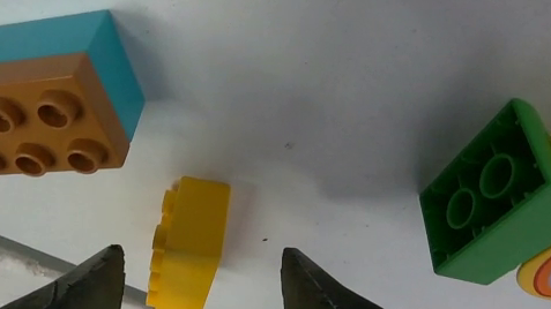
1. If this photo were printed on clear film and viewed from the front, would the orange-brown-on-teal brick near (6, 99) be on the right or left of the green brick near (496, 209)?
left
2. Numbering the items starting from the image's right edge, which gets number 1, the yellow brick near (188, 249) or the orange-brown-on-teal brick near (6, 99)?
the yellow brick
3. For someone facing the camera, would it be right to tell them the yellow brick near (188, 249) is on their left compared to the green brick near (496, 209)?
no
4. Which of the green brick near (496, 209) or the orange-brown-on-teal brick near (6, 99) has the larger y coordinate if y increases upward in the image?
the orange-brown-on-teal brick
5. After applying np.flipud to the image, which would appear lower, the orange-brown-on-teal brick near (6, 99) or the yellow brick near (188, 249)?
the orange-brown-on-teal brick
